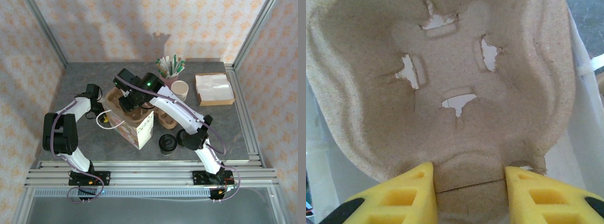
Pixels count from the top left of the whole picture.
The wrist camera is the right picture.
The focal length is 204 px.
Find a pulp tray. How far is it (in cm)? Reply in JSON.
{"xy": [450, 63], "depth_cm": 11.9}
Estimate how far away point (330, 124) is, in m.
0.081
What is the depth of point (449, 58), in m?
0.119
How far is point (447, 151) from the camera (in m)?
0.090
